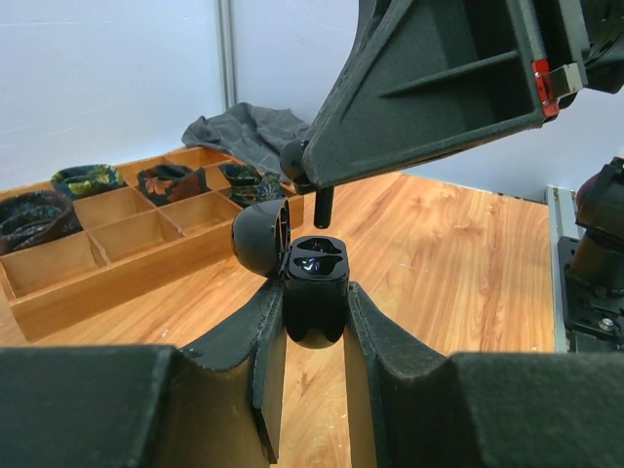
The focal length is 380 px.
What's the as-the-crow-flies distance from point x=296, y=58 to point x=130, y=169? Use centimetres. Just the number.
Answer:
43.5
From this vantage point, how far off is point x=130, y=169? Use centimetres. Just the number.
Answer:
59.8
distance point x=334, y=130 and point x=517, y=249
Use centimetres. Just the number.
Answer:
49.9
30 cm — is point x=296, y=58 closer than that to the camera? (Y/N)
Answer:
N
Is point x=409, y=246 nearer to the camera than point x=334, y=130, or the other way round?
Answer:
point x=334, y=130
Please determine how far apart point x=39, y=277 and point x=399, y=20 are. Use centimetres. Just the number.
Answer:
45.7
